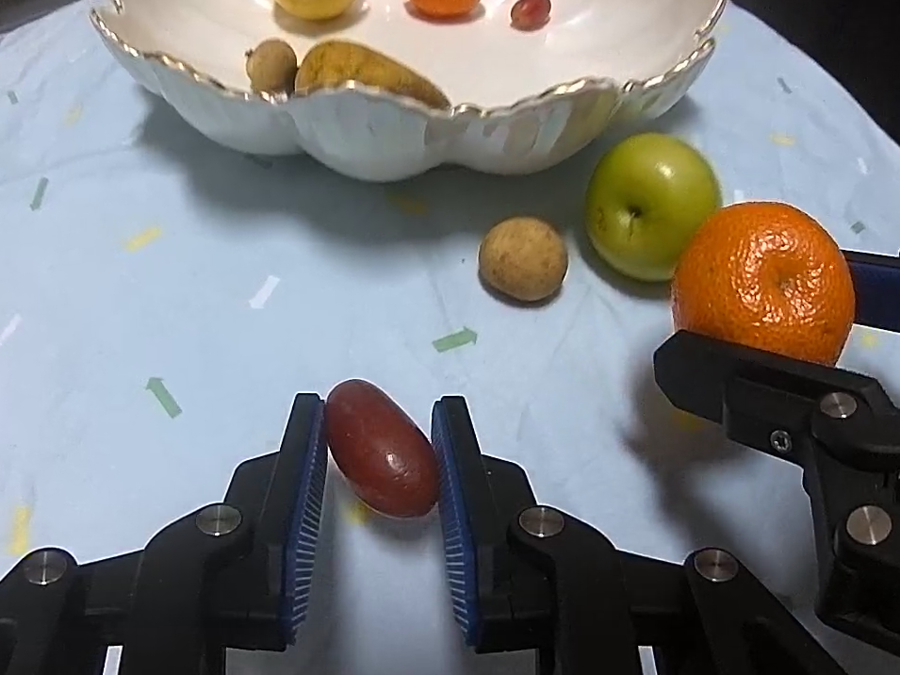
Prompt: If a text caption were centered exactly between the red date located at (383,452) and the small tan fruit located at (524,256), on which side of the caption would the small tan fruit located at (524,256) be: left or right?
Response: right

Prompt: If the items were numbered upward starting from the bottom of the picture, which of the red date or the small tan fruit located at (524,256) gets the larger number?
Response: the small tan fruit

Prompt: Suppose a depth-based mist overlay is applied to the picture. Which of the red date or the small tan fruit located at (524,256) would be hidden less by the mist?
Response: the red date

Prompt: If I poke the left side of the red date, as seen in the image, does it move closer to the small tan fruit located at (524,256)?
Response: yes

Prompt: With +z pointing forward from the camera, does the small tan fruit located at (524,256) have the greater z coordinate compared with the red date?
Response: yes

